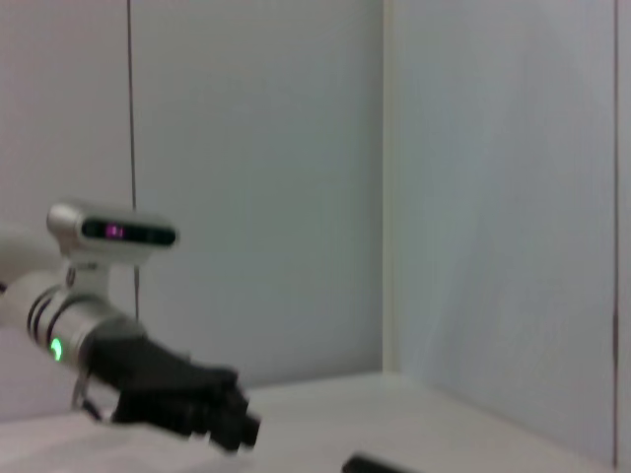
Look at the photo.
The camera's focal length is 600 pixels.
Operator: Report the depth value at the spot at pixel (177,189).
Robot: 0.760 m
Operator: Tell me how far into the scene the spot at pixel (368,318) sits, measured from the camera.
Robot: 0.909 m
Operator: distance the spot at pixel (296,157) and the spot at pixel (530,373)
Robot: 0.406 m
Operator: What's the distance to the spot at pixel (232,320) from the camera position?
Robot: 0.818 m
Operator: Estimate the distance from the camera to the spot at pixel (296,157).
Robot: 0.822 m
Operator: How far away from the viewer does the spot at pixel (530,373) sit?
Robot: 0.669 m
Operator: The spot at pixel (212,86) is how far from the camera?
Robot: 0.762 m
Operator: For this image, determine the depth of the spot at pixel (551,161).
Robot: 0.613 m
